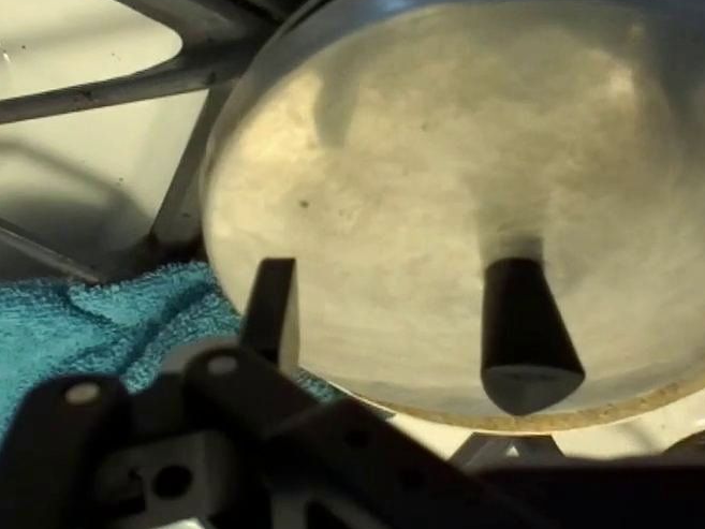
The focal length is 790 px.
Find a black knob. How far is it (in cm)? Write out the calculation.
Pixel: (533, 371)
Edge pixels: (488, 267), (545, 408)
Apparent span = √((545 - 488)² + (408 - 267)²) = 152 px
Physical span ≈ 3.3 cm
Distance from the camera = focal length × physical span / apparent span = 790 × 3.3 / 152 = 17.2 cm
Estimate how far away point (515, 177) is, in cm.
16.6
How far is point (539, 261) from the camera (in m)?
0.18
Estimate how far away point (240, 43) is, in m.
0.24
